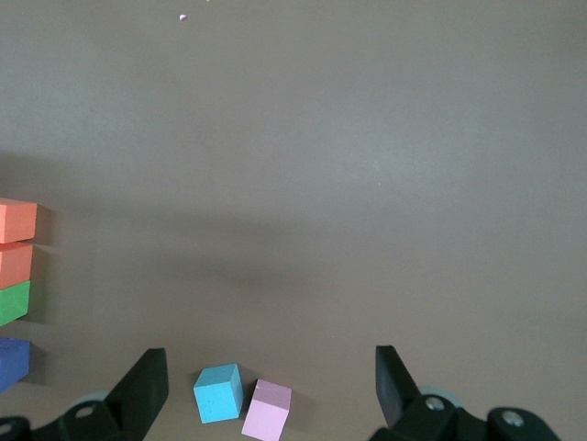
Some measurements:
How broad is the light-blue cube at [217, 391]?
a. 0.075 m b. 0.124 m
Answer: a.
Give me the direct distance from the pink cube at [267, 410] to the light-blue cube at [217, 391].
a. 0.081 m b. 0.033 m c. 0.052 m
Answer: a.
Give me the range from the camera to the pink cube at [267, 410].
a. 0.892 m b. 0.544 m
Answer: b.
